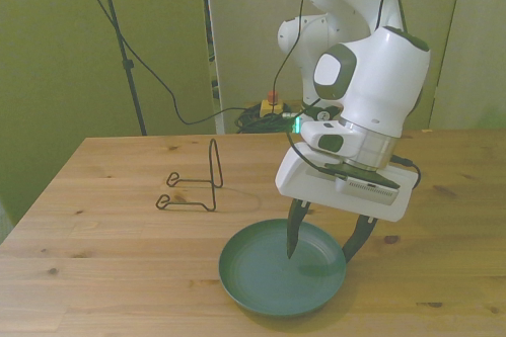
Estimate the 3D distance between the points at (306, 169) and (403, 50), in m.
0.192
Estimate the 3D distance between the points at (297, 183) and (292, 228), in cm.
7.5
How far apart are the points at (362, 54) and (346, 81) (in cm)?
4.0
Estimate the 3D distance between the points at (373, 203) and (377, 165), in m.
0.073
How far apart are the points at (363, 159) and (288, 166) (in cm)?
9.8
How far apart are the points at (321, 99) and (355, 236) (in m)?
0.211
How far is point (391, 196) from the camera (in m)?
0.567
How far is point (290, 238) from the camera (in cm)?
58.1
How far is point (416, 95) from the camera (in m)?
0.500
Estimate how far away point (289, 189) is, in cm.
54.2
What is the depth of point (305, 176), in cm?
53.9
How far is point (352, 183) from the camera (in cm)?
55.4
